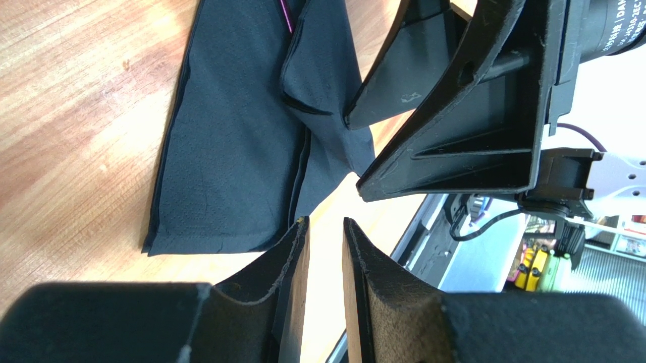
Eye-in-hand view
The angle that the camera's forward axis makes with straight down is 49 deg.
